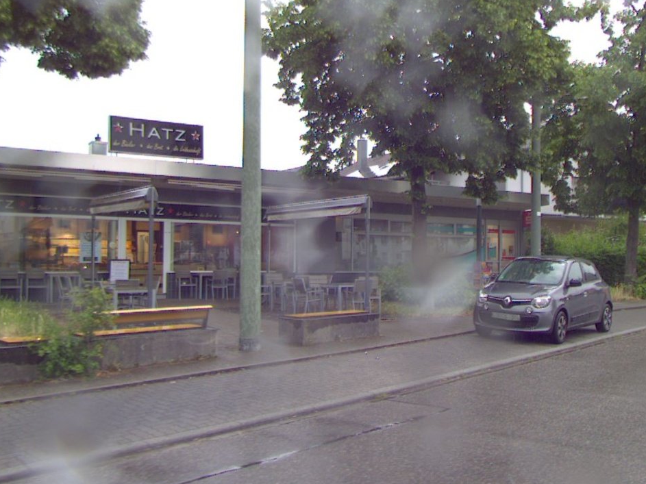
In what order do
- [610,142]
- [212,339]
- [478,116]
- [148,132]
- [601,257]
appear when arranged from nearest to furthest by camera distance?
[212,339] < [478,116] < [148,132] < [610,142] < [601,257]

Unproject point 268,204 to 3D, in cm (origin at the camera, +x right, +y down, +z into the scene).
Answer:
(-150, -101, 1873)

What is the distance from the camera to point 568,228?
3208 centimetres

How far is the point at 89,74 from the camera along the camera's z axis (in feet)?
45.1

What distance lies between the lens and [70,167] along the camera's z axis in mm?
18090

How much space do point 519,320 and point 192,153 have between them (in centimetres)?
1157

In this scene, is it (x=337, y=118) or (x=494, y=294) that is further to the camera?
(x=337, y=118)

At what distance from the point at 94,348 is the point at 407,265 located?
1191cm

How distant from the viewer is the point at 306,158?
1930cm

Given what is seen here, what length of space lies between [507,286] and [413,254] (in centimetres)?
637

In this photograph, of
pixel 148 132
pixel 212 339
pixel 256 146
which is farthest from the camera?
pixel 148 132

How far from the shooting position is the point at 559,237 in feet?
106

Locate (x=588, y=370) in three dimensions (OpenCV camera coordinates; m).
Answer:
(3.58, 1.66, 9.08)

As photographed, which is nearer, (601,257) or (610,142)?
(610,142)

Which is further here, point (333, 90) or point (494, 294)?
point (333, 90)

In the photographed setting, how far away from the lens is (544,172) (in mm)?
24444

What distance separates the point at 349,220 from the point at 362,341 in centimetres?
1358

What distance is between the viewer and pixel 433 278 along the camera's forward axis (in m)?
18.0

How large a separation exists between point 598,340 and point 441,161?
7.33 m

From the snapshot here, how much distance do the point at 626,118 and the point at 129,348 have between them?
19.2 m

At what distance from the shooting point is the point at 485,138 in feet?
61.6

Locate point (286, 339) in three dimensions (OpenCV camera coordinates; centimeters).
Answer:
(-59, 153, 1099)

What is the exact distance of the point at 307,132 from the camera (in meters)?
19.3
